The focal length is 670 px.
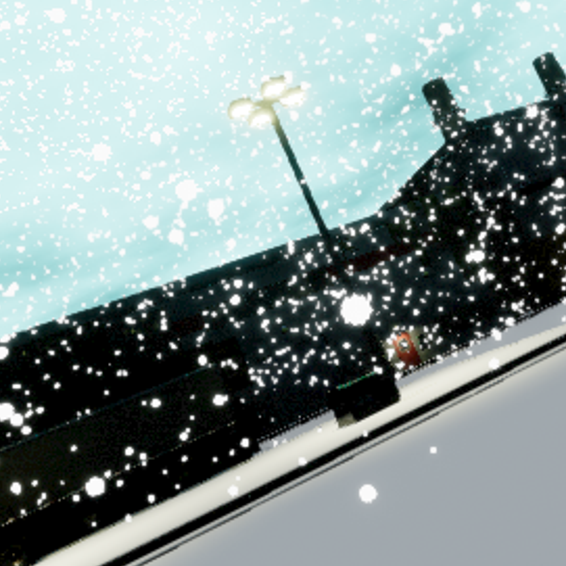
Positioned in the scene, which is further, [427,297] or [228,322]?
[427,297]

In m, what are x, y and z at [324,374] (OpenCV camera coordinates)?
(2.91, 5.88, 43.86)

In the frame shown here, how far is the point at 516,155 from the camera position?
53.0 m

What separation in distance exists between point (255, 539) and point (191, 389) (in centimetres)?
1724

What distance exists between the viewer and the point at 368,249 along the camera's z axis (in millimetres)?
46794

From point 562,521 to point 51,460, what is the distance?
22.6m

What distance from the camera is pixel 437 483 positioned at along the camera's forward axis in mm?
7191

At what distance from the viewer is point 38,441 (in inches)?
956

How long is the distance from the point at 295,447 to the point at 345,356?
83.9 feet

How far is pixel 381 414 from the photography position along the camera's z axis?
1662 centimetres

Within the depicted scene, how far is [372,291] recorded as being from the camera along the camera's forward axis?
1811 inches

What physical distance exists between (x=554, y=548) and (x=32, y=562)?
19084 millimetres

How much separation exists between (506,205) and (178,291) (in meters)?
26.5

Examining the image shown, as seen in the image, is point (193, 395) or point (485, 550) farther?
point (193, 395)

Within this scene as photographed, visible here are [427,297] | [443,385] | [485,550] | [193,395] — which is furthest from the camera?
[427,297]

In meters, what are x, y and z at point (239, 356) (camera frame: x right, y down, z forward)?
(-1.88, 3.32, 31.82)

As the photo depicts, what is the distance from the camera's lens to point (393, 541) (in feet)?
18.9

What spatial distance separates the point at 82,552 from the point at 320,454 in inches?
268

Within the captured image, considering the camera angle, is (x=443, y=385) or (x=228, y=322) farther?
(x=228, y=322)

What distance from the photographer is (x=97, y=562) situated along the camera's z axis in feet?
41.1

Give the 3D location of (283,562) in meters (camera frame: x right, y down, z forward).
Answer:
(0.04, 2.79, 6.94)

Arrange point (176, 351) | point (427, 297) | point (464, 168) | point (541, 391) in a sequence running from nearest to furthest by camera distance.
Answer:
point (541, 391) < point (176, 351) < point (427, 297) < point (464, 168)

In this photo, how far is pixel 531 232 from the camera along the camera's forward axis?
50.6 meters
